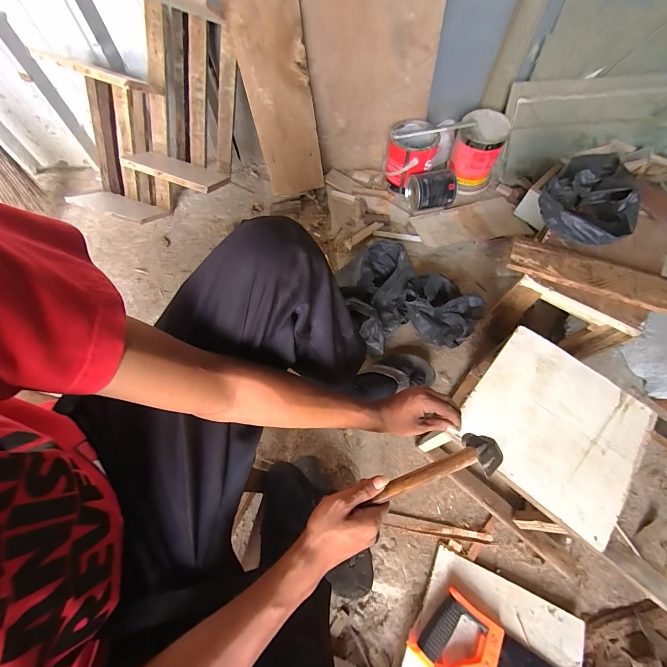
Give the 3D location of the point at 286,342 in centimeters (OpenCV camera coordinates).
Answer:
(-6.1, 1.1, 39.1)

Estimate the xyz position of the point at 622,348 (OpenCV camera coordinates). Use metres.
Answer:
(0.729, 0.038, 0.761)

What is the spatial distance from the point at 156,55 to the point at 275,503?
1188 millimetres

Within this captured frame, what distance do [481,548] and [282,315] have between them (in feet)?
2.00

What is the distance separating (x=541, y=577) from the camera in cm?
57.4

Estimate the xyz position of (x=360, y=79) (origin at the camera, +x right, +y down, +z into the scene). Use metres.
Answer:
(0.081, -0.754, 0.896)

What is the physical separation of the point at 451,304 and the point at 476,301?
0.181 feet

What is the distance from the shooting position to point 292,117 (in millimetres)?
902

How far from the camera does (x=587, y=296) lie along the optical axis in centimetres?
59.7

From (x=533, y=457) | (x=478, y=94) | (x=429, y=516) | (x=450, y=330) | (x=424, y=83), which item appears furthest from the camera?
(x=478, y=94)

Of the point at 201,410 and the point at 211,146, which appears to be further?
the point at 211,146

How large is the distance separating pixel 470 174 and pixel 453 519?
3.305ft

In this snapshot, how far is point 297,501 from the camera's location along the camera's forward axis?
55.8cm

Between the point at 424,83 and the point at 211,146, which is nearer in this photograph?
the point at 424,83

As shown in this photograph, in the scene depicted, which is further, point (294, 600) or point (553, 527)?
point (553, 527)

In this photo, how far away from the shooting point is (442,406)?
1.513 ft

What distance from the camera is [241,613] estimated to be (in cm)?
31.4

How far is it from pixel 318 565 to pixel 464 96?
1.33 metres

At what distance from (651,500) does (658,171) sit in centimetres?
104.6

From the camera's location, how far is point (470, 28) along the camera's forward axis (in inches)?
34.58

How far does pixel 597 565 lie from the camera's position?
0.58 m

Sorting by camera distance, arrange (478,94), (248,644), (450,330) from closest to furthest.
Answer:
1. (248,644)
2. (450,330)
3. (478,94)

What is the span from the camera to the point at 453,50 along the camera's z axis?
2.980 feet
